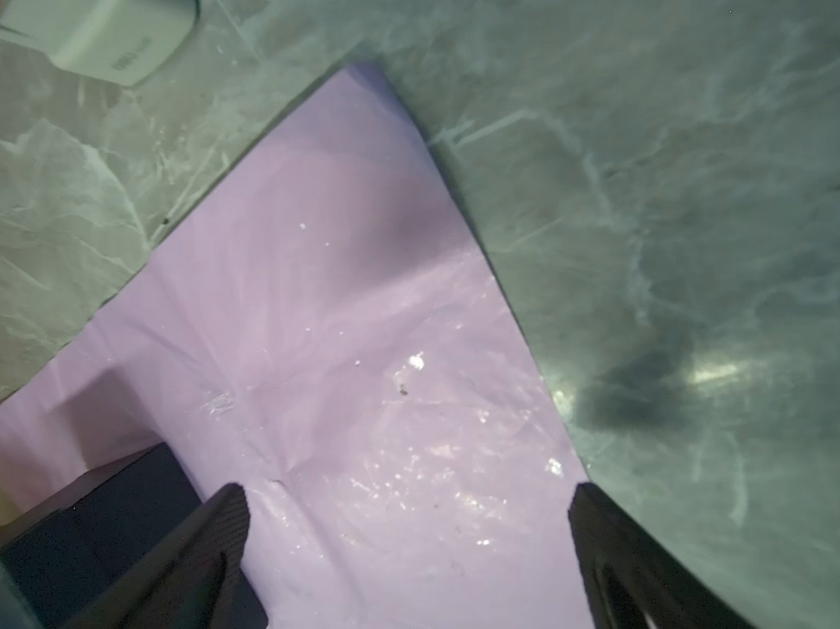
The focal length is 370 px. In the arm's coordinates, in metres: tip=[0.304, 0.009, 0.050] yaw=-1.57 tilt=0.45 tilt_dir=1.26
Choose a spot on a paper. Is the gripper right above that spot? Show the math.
Paper: pixel (350, 316)
Where the gripper would land: (451, 411)
Error right in the image ≈ -0.040 m
Error up in the image ≈ 0.027 m
Image right, in the arm's axes = (cos(yaw), sin(yaw)) = (cos(-1.57), sin(-1.57)) = (0.001, -1.000)
Image up, in the arm's axes = (-sin(yaw), cos(yaw)) = (1.000, 0.001)
Move = error right × image right + error up × image up = -0.040 × (0.001, -1.000) + 0.027 × (1.000, 0.001) = (0.027, 0.040) m
Goal = tip + move = (0.304, 0.009) + (0.027, 0.040) = (0.331, 0.049) m
Distance to move = √(0.027² + 0.040²) = 0.048 m
Lined up (within 0.02 m)? 0.048 ≥ 0.02, so no
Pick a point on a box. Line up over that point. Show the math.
Box: pixel (95, 530)
Where the gripper would land: (451, 411)
Error right in the image ≈ -0.163 m
Error up in the image ≈ -0.084 m
Image right, in the arm's axes = (cos(yaw), sin(yaw)) = (cos(-1.57), sin(-1.57)) = (0.001, -1.000)
Image up, in the arm's axes = (-sin(yaw), cos(yaw)) = (1.000, 0.001)
Move = error right × image right + error up × image up = -0.163 × (0.001, -1.000) + (-0.084) × (1.000, 0.001) = (-0.084, 0.163) m
Goal = tip + move = (0.304, 0.009) + (-0.084, 0.163) = (0.220, 0.172) m
Distance to move = √((-0.084)² + 0.163²) = 0.183 m
Lined up to begin with (within 0.02 m)? 0.183 ≥ 0.02, so no
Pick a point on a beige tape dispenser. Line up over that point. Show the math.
Beige tape dispenser: pixel (106, 23)
Where the gripper would land: (451, 411)
Error right in the image ≈ -0.107 m
Error up in the image ≈ 0.114 m
Image right, in the arm's axes = (cos(yaw), sin(yaw)) = (cos(-1.57), sin(-1.57)) = (0.001, -1.000)
Image up, in the arm's axes = (-sin(yaw), cos(yaw)) = (1.000, 0.001)
Move = error right × image right + error up × image up = -0.107 × (0.001, -1.000) + 0.114 × (1.000, 0.001) = (0.114, 0.107) m
Goal = tip + move = (0.304, 0.009) + (0.114, 0.107) = (0.418, 0.116) m
Distance to move = √(0.114² + 0.107²) = 0.156 m
Lined up to begin with (within 0.02 m)? 0.156 ≥ 0.02, so no
